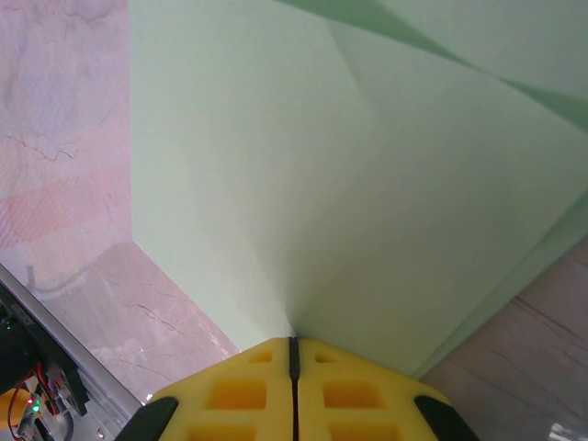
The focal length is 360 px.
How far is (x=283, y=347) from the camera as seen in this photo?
0.082 meters

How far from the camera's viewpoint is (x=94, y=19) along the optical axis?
95 mm

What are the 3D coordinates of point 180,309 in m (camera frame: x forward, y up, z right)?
(0.130, -0.032, -0.039)

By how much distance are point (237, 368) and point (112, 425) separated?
297 millimetres

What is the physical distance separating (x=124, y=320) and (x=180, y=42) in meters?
0.143

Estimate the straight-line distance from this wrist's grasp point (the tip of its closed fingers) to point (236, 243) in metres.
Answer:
0.033

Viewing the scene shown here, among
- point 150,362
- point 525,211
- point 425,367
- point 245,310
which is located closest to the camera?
point 525,211

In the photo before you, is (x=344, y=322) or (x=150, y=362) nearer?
(x=344, y=322)

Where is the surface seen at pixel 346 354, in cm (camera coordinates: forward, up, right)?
(7.9, -2.9, 1.3)

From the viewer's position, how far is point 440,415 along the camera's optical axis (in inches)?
2.22

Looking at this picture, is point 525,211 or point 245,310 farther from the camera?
point 245,310

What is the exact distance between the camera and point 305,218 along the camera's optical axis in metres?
0.075

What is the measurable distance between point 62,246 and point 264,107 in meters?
0.175

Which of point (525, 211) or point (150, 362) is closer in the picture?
point (525, 211)

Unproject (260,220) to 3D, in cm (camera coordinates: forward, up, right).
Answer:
(8.4, 0.0, -0.7)

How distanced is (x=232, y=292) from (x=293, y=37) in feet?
0.227

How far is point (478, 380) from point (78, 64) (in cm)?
13.3

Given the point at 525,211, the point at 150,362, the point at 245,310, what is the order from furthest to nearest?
the point at 150,362 → the point at 245,310 → the point at 525,211

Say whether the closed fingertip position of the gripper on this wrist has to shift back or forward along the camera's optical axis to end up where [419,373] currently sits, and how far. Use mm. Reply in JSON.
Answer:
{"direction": "back", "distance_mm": 21}

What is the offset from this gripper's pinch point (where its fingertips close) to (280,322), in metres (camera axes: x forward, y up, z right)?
(0.002, 0.009, -0.004)

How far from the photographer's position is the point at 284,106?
0.067 meters

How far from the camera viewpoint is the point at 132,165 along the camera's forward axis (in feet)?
0.368

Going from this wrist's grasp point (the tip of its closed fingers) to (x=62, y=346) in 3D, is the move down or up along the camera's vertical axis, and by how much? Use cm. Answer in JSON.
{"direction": "down", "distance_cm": 7.3}

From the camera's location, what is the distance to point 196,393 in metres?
0.064

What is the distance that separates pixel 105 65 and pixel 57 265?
16.3 centimetres

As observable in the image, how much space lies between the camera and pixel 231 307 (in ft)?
0.351

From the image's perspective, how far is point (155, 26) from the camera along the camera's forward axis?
0.081 m
